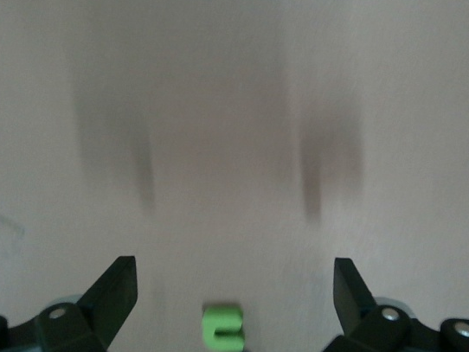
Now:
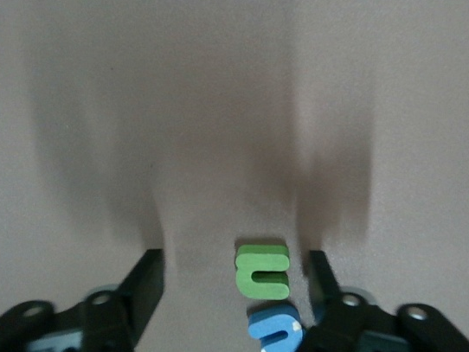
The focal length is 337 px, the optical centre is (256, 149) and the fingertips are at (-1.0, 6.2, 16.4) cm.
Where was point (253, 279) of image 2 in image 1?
[215, 336]
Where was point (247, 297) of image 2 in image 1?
[213, 349]
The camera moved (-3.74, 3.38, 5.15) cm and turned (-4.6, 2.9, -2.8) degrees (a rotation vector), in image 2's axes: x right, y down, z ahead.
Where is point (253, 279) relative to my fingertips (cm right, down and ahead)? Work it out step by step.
Same point in image 1: (215, 336)
Lens distortion: small
Corrected for the turn = (215, 336) rotated by (4.6, -2.9, 2.8) degrees = (191, 301)
Parallax in x = 191 - 253 = -62 px
Pixels from centre = 191 - 256 = -65 px
Depth = (focal length * move right - pixels from centre * move ahead) / parallax = (337 * (-3.74) - (-65) * 5.15) / (-62) = (-1260.38 - (-334.75)) / (-62) = -925.63 / (-62) = 14.9 cm
Right of the camera = (x - centre x) * depth / focal length = (253 - 256) * 14.9 / 337 = -0.1 cm
Down from the camera = (y - centre y) * depth / focal length = (279 - 149) * 14.9 / 337 = 5.7 cm
Offset = (right, down, depth) - fingertips = (-0.1, 5.7, 14.9) - (-1.0, 6.2, 16.4) = (0.9, -0.5, -1.5) cm
Between the fingers? yes
